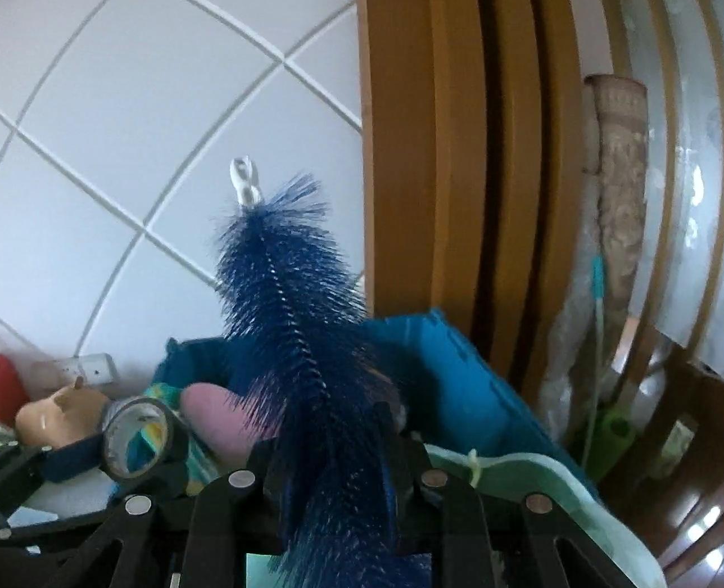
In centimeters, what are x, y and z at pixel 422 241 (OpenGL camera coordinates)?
(10.8, 9.4, -61.0)

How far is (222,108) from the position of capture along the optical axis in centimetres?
52.5

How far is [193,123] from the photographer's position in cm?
51.8

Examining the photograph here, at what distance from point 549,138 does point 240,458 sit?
2.471ft

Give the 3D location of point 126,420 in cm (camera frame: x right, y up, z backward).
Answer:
(-13.3, -7.0, -15.4)

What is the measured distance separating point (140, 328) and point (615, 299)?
1143 millimetres

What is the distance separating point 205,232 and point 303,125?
0.269 meters

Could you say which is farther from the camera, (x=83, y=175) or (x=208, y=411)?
(x=83, y=175)

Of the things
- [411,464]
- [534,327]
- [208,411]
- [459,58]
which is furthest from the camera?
[534,327]

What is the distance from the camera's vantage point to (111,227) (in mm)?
531

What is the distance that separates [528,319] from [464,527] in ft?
2.526

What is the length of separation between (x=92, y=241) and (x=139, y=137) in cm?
22.3

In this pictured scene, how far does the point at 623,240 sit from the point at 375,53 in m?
0.723

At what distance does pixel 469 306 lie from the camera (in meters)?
0.643

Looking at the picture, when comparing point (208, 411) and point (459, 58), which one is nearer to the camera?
point (208, 411)

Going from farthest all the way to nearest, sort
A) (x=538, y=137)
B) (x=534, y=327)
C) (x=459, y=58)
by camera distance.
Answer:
(x=534, y=327) > (x=538, y=137) > (x=459, y=58)

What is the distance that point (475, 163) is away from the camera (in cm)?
53.9

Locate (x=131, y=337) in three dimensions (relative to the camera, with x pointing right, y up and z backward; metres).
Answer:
(-0.486, -0.085, -0.615)

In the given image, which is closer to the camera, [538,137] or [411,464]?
[411,464]

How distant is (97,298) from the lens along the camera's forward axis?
1.850 ft

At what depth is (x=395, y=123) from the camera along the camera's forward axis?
1.703 feet

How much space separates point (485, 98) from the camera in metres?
0.537

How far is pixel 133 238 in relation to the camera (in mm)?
554
